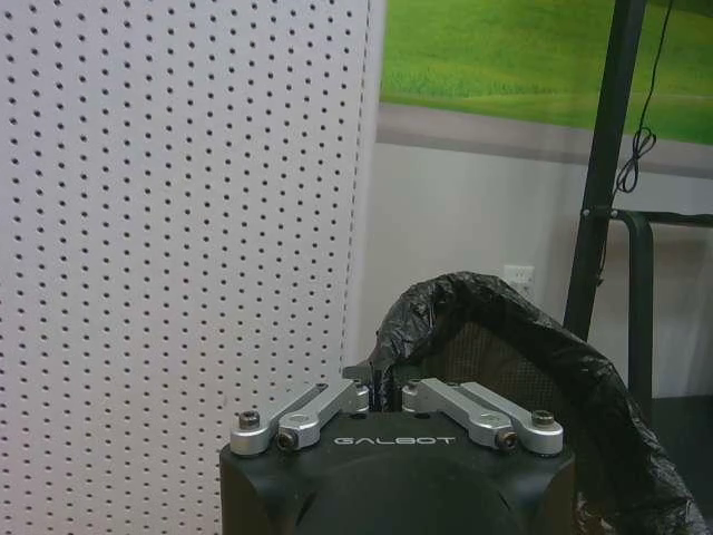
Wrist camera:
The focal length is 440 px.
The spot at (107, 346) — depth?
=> roughly 40.8 centimetres
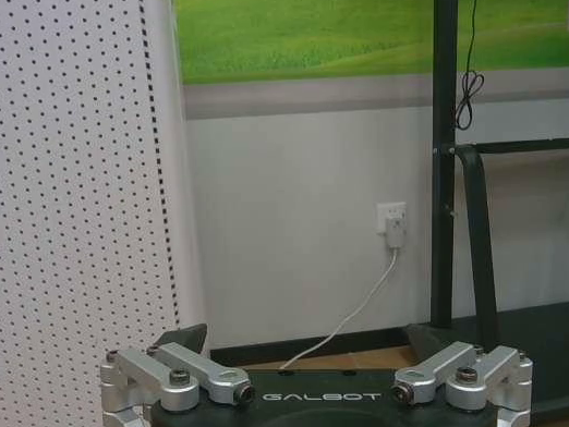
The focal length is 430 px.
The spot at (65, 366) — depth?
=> roughly 61.4 centimetres
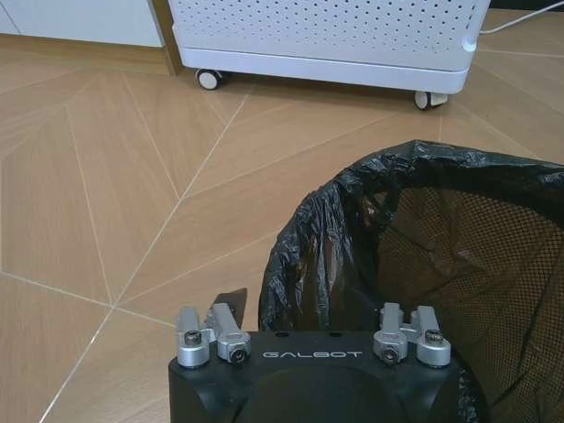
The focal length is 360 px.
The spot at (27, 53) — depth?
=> roughly 98.0 centimetres
